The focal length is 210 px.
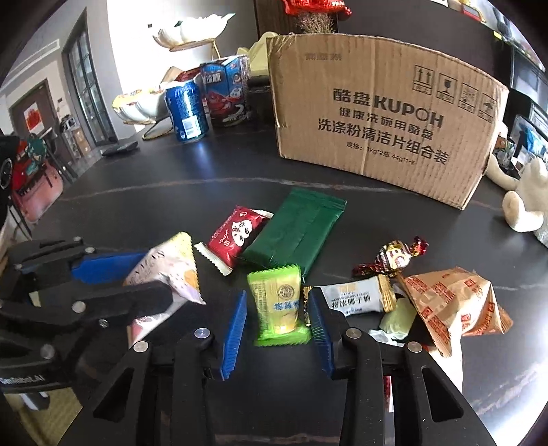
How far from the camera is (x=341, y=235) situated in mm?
166

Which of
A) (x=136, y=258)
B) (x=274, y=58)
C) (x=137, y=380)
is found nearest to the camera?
(x=137, y=380)

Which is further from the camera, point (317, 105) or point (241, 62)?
point (241, 62)

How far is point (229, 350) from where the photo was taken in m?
0.074

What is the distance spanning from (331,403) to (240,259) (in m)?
0.115

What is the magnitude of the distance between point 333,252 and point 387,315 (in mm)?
63

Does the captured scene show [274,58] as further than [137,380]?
Yes

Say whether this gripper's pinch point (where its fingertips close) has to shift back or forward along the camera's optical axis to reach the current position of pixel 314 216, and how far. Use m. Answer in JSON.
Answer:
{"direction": "forward", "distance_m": 0.039}

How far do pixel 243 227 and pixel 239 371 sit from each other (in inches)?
3.98

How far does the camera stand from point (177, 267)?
0.102m

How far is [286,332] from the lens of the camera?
0.113 metres

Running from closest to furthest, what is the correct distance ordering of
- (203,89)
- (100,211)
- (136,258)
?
(136,258) → (100,211) → (203,89)

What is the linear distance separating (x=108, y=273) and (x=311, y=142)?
220 mm

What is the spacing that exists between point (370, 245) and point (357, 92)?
0.442 ft

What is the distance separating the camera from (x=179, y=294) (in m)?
0.095

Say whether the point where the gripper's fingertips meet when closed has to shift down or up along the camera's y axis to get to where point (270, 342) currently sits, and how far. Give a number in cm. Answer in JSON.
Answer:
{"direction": "down", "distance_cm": 2.6}

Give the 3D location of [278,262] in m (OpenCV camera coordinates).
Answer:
(0.001, 0.017, 0.142)

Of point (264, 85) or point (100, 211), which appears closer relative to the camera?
point (100, 211)

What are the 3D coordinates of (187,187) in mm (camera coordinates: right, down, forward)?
(-109, -60, 235)

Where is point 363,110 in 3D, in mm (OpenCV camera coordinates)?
(79, -115, 156)

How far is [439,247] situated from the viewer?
0.145 metres

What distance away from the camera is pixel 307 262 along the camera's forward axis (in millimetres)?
141

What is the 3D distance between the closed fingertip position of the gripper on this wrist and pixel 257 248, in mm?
39

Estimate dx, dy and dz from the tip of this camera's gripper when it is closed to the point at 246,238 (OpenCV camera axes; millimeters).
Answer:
(-25, -35, 29)

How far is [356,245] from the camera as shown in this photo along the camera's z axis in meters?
0.158

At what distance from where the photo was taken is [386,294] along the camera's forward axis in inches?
4.57

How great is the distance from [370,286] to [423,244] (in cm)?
5.4
